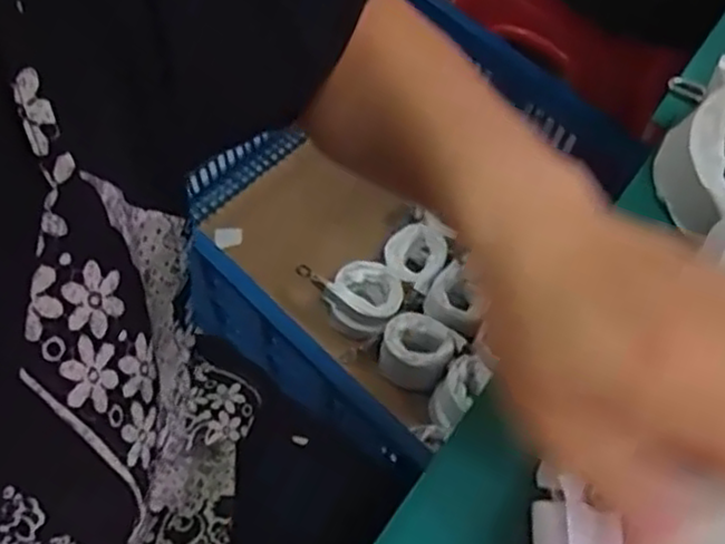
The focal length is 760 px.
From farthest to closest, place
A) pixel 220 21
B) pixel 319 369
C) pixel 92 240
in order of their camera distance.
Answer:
pixel 319 369, pixel 220 21, pixel 92 240

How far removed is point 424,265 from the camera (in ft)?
4.056

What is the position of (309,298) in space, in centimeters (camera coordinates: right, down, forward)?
(-8.7, 4.3, 124.1)

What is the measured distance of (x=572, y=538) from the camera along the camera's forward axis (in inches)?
15.49

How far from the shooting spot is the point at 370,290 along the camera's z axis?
1.200 metres

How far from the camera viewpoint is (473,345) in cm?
114.0

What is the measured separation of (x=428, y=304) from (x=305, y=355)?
400mm

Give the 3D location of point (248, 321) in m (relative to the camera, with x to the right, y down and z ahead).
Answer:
(-0.122, 0.053, 0.807)

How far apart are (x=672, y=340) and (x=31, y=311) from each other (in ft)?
0.636

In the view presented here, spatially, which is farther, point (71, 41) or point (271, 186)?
point (271, 186)

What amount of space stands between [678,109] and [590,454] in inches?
17.41

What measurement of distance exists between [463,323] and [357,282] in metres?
0.175

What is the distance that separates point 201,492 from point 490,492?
7.68 inches

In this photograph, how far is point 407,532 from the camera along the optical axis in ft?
1.367

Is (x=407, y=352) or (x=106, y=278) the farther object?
(x=407, y=352)

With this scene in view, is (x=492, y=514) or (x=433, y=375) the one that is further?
(x=433, y=375)

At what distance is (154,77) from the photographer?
274mm

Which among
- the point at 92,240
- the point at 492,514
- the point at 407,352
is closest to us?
the point at 92,240

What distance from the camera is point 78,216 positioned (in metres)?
0.243

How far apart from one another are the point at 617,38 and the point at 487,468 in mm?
723

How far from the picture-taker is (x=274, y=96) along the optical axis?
297 millimetres

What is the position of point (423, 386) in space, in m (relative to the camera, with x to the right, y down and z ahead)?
(0.094, 0.178, 1.179)

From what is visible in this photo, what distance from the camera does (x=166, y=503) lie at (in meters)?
0.469
